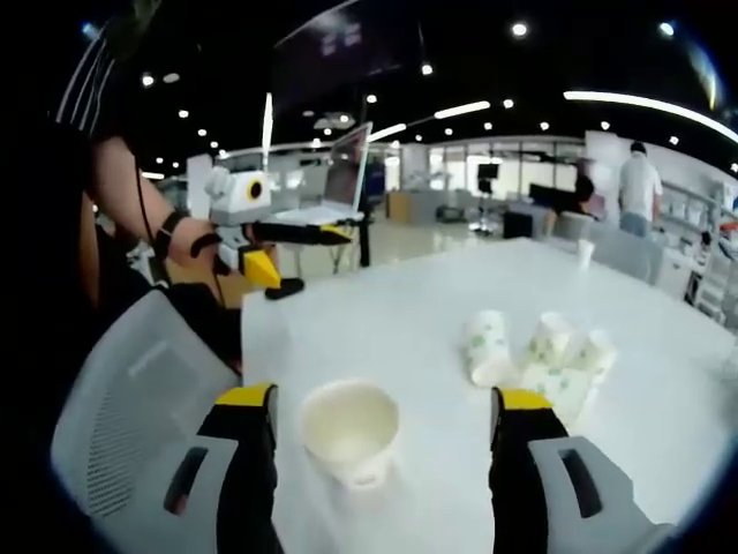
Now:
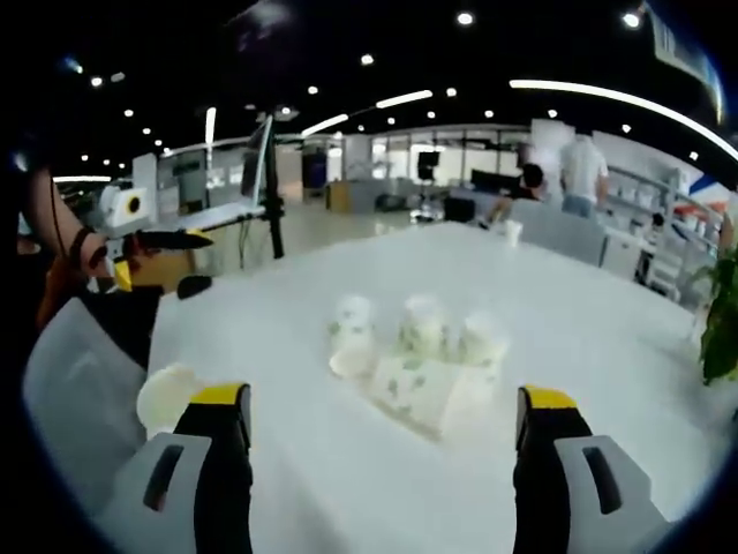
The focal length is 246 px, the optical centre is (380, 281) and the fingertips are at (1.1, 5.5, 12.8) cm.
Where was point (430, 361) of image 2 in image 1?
[565, 369]
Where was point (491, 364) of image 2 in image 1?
[603, 372]
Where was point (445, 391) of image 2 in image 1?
[582, 394]
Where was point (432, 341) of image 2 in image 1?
[562, 351]
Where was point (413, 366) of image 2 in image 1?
[556, 372]
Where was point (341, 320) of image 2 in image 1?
[484, 332]
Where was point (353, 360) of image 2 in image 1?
[496, 370]
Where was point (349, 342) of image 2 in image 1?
[494, 353]
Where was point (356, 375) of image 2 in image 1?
[491, 383]
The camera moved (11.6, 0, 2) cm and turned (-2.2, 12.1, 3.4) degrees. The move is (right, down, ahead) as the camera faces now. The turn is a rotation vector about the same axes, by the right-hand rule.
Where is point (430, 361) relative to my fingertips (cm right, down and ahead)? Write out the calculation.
Match in image 1: (565, 369)
Lens distortion: too large to triangulate
Depth by eye ≈ 22.2 cm
Right of the camera ≈ 4.7 cm
Down from the camera ≈ 7.7 cm
From the fingertips = (right, down, depth) − fingertips = (4.7, 7.7, 22.2) − (1.1, 5.5, 12.8) = (3.6, 2.2, 9.4) cm
If I closed now, would that point be between the fingertips? no
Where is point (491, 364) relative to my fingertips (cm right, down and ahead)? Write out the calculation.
Match in image 1: (603, 372)
Lens distortion: too large to triangulate
Depth by eye ≈ 22.0 cm
Right of the camera ≈ 11.2 cm
Down from the camera ≈ 8.4 cm
From the fingertips = (right, down, depth) − fingertips = (11.2, 8.4, 22.0) − (1.1, 5.5, 12.8) = (10.1, 2.9, 9.2) cm
If I closed now, would that point be between the fingertips? no
